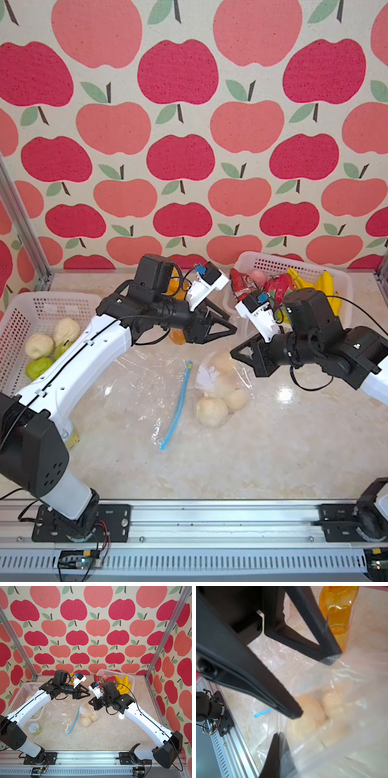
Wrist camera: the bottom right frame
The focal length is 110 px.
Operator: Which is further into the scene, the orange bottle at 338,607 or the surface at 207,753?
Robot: Farther: the surface at 207,753
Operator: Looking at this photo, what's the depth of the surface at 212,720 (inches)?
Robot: The surface at 212,720 sits about 16.8 inches away.
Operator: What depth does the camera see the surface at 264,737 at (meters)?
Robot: It's roughly 0.366 meters from the lens.
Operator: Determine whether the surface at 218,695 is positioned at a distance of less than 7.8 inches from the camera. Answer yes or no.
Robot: No
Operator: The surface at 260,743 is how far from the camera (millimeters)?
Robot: About 363 millimeters from the camera.
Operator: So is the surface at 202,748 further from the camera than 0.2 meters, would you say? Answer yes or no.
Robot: Yes
